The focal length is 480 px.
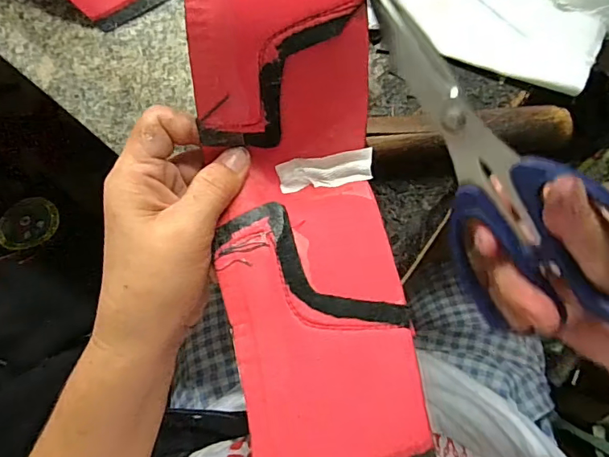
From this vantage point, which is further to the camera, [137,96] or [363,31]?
[137,96]

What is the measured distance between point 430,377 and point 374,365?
0.764 ft

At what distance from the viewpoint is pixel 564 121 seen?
1.064ft

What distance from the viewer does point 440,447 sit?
337 mm

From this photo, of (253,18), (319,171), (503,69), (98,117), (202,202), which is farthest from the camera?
(503,69)

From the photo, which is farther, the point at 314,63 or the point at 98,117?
the point at 98,117

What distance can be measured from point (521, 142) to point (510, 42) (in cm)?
7.8

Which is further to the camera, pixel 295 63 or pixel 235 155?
pixel 235 155

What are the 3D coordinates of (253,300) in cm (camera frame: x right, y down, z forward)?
(-2.4, 3.3, 22.6)

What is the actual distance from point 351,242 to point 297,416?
78 mm

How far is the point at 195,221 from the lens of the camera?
22.4cm

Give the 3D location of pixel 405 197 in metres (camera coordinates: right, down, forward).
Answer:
(0.068, -0.022, 0.340)

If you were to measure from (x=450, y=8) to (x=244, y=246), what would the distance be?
0.245 m

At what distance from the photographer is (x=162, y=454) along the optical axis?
0.413 meters

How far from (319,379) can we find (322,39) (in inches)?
5.83

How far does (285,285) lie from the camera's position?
0.735 ft

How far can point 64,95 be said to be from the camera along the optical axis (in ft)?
1.002

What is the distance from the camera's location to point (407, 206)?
0.339 metres

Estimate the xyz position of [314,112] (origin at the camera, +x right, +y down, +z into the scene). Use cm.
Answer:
(0.4, -5.8, 23.6)

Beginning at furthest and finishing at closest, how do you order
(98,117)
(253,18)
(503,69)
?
(503,69), (98,117), (253,18)

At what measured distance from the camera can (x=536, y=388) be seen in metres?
0.507

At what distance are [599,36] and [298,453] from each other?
0.346 meters

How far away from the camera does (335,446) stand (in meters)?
0.201
